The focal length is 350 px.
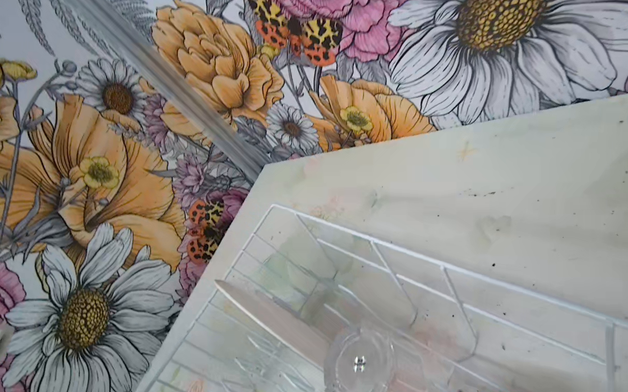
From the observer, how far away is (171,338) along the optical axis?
687 mm

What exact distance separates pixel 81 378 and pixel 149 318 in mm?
142

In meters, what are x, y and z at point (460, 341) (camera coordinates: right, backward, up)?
(0.149, -0.330, -0.139)

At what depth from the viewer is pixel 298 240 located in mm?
611

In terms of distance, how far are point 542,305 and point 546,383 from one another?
2.63 inches

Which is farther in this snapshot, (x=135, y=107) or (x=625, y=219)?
(x=135, y=107)

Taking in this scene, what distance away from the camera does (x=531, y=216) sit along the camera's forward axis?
14.23 inches

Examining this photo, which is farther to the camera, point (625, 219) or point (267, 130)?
point (267, 130)

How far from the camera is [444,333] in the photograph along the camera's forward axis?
0.346m

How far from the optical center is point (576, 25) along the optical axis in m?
0.372

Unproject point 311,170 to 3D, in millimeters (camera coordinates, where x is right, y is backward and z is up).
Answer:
(-3, -724, 44)

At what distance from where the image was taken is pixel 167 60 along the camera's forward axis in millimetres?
780

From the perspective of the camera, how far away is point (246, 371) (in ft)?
1.635

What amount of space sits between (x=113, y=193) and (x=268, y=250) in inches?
12.94

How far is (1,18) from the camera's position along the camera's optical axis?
0.643 metres

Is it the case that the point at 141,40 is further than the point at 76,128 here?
Yes

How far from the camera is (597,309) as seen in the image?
27.2 cm

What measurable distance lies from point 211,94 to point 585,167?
2.305 feet

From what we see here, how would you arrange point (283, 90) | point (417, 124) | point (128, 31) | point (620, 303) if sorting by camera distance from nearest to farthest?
point (620, 303) < point (417, 124) < point (283, 90) < point (128, 31)

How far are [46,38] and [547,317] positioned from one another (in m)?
0.855

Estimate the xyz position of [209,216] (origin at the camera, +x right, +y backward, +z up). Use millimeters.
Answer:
(-244, -852, -51)

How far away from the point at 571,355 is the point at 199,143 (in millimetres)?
792

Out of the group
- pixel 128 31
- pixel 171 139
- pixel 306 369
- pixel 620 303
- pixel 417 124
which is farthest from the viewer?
pixel 171 139
